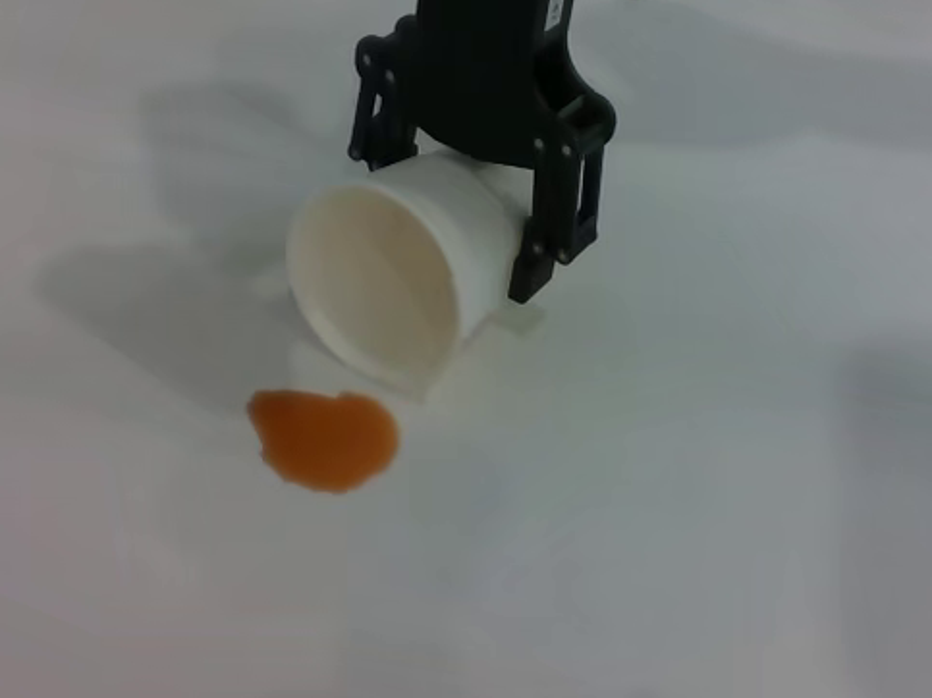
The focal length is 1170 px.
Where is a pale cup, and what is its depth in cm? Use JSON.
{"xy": [373, 280], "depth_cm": 41.0}
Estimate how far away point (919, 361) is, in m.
0.441
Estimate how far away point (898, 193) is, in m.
0.518
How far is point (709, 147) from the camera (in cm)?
52.8
